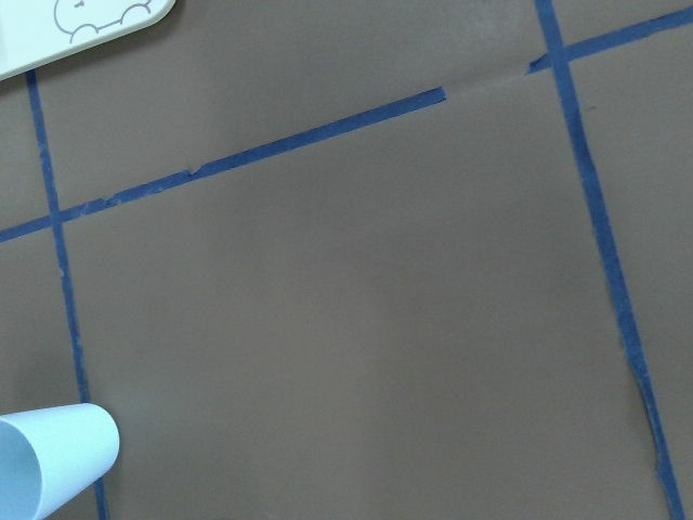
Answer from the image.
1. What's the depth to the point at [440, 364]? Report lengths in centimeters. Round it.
Depth: 33 cm.
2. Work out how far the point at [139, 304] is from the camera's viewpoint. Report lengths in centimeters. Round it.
39 cm or so.
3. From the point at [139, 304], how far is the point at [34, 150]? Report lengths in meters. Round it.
The distance is about 0.16 m.
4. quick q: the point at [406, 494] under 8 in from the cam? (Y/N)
N.
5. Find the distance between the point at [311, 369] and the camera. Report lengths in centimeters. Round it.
Maybe 35 cm.
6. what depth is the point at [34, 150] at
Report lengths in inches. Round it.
I'd estimate 16 in.
